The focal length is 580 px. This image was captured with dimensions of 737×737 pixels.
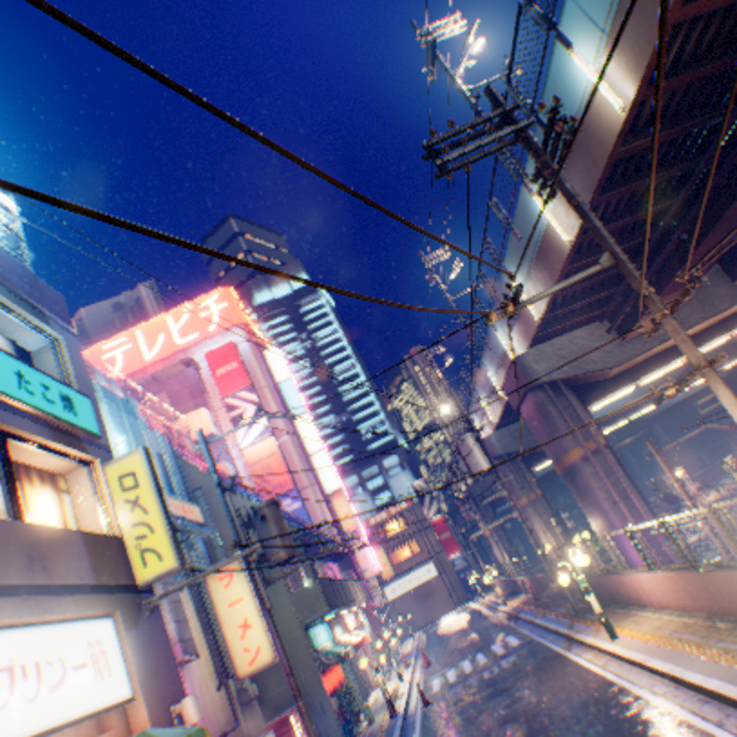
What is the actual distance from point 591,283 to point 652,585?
9465mm

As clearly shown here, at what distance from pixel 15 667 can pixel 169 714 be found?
3.55 meters

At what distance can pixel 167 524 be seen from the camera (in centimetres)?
1149

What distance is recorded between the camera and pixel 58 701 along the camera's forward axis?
7918mm

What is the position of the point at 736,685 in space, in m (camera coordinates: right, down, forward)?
(5.70, 4.87, 8.99)

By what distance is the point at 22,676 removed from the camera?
7502 millimetres

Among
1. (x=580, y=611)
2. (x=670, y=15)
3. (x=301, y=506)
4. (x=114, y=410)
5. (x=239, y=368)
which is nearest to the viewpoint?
(x=670, y=15)

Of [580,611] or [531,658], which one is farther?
[580,611]

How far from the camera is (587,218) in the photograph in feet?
28.5

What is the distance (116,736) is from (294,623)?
44.3 ft

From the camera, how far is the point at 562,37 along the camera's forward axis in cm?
1178

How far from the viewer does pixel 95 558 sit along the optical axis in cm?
1009

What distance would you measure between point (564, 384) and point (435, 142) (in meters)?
15.8

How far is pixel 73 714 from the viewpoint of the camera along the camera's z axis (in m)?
8.08

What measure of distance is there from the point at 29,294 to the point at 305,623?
15291 millimetres

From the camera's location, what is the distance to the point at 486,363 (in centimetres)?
3008

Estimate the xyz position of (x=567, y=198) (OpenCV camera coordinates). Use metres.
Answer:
(3.16, -2.71, 8.87)

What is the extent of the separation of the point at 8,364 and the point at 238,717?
12323 mm

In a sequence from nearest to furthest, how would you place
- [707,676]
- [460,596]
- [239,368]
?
[707,676], [239,368], [460,596]

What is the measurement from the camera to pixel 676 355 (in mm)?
23787

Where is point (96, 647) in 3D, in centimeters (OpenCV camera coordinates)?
(-408, 418, 924)

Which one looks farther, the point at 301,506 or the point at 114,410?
the point at 301,506

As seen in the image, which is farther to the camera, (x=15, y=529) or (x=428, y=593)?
(x=428, y=593)
